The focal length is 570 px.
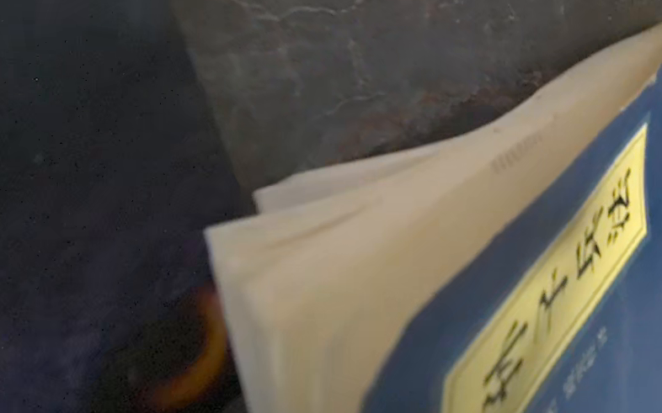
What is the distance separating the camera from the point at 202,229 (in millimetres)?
105

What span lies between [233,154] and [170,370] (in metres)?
0.038

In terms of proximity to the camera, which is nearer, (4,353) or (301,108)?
(4,353)

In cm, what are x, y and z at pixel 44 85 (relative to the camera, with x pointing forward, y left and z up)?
(9.4, 3.7, 1.7)

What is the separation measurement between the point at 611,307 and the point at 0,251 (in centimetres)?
11.5

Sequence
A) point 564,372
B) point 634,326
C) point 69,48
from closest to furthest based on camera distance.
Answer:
point 69,48 → point 564,372 → point 634,326

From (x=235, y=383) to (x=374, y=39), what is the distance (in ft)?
0.231

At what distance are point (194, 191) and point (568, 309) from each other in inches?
2.94

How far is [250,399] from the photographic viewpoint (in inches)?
3.21

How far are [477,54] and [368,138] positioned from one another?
0.128ft

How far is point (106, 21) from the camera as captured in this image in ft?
0.311

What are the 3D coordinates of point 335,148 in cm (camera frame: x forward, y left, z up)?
(13.3, -0.2, 1.2)

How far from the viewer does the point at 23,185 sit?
0.313ft

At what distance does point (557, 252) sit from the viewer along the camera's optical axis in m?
0.113

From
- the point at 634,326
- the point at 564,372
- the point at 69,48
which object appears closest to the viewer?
the point at 69,48

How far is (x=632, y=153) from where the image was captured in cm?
13.1

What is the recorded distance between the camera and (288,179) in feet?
0.422

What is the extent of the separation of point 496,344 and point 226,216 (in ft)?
0.163

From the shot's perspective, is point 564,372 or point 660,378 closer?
point 564,372

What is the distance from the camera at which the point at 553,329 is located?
0.114m

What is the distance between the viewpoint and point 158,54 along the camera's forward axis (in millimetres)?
98

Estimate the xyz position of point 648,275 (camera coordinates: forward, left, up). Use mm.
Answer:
(144, -85, -20)

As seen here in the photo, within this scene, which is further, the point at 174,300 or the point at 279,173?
the point at 279,173
